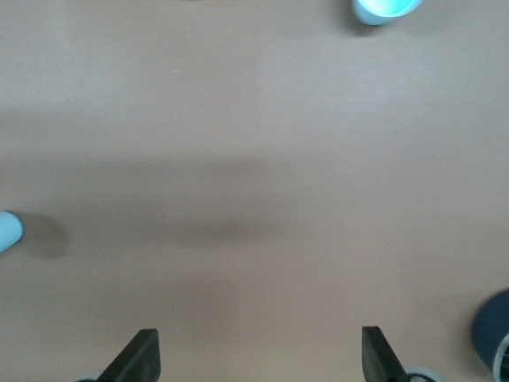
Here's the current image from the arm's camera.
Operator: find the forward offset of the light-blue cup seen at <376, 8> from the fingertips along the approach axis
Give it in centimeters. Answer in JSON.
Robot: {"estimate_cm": 27.0}
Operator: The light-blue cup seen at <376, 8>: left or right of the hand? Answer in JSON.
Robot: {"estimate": "right"}
